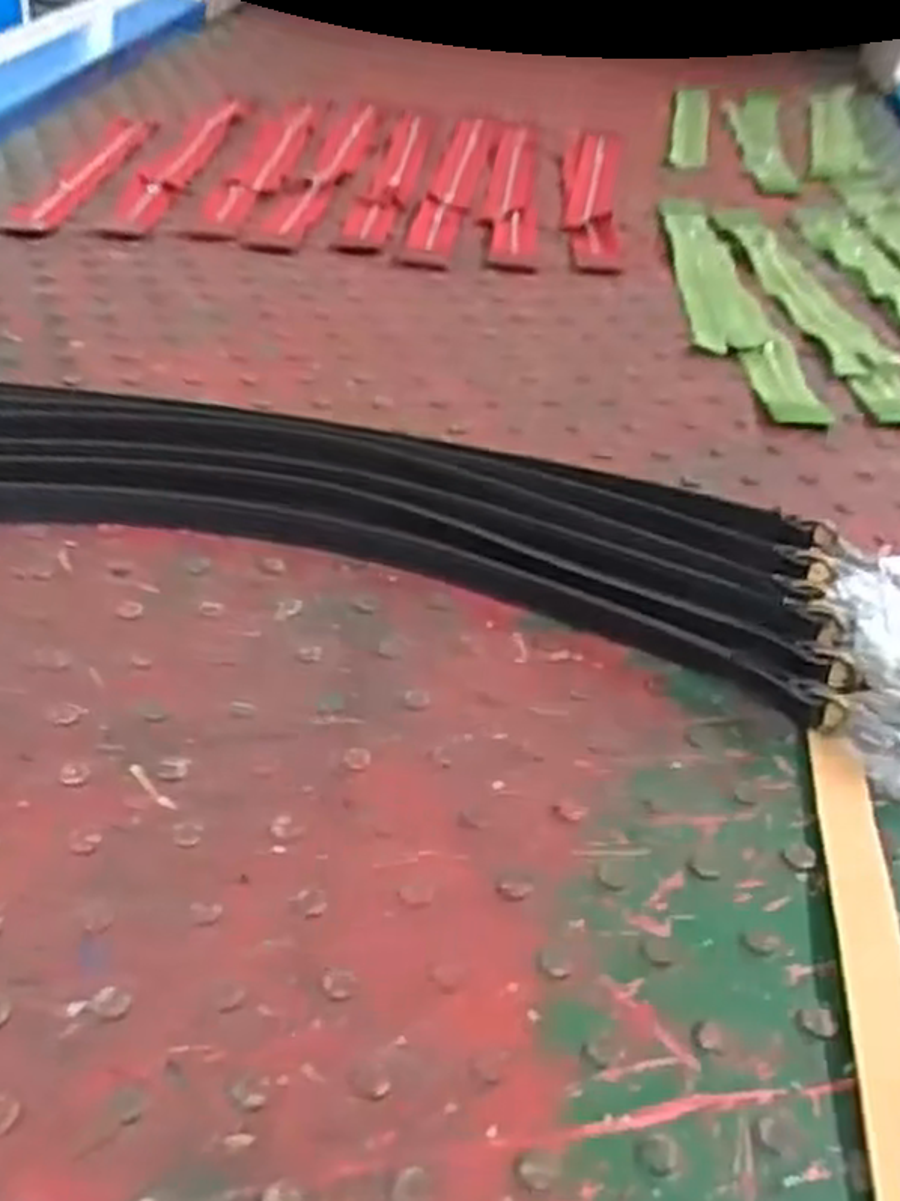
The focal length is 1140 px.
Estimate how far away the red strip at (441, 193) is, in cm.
90.9
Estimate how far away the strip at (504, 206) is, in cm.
90.2
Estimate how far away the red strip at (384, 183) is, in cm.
92.3
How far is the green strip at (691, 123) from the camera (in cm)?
109.6
